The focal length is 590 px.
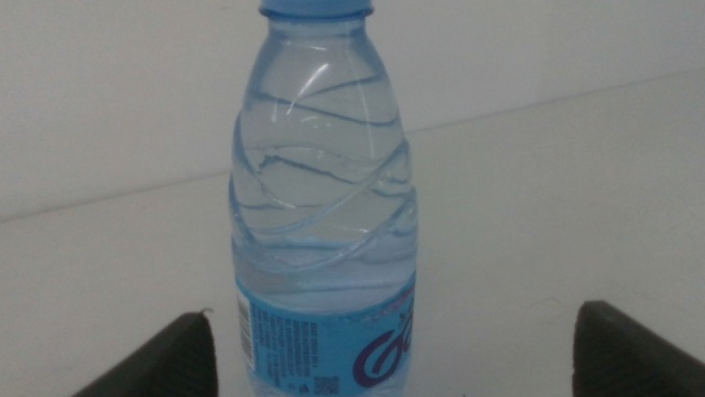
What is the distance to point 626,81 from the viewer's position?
1.847ft

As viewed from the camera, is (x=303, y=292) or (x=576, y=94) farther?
(x=576, y=94)

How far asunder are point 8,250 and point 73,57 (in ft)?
0.370

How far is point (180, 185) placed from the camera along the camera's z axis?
38.9 cm

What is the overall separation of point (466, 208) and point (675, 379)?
11.03 inches

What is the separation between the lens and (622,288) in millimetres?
291

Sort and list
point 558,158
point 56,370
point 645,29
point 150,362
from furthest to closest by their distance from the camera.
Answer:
1. point 645,29
2. point 558,158
3. point 56,370
4. point 150,362

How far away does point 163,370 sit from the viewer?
9.5 centimetres

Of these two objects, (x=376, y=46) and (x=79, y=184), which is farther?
(x=376, y=46)

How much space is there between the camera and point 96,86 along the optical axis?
1.172 ft

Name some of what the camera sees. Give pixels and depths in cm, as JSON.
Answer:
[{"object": "bottle", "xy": [327, 227], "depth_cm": 18.2}]

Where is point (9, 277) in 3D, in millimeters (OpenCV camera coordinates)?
(-174, 40, 307)

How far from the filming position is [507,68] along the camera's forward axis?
49.0 centimetres

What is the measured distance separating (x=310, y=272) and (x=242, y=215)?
0.028 meters

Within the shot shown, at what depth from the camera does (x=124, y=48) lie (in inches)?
13.92

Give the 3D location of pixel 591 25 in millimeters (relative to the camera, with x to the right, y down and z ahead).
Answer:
(208, -151, 508)

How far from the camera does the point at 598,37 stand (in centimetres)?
51.8

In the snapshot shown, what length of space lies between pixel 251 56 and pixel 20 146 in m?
0.147
